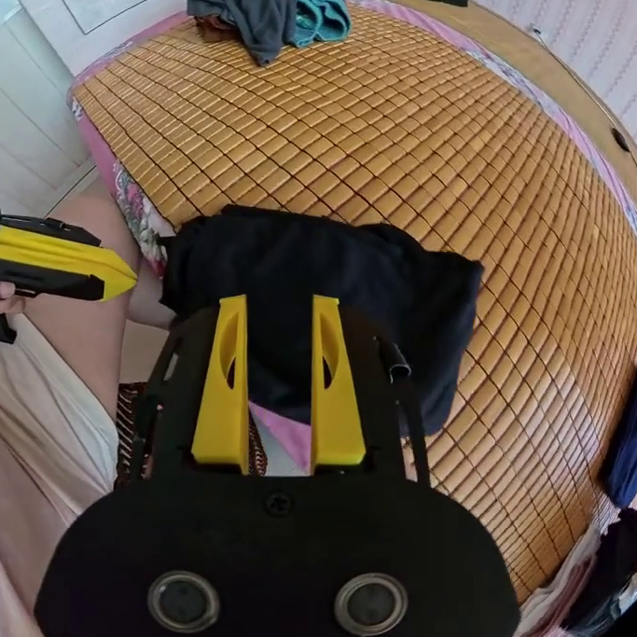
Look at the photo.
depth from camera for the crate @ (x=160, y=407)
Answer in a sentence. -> I can't see the crate here.
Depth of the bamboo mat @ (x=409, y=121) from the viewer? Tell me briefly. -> Close to 337 millimeters.
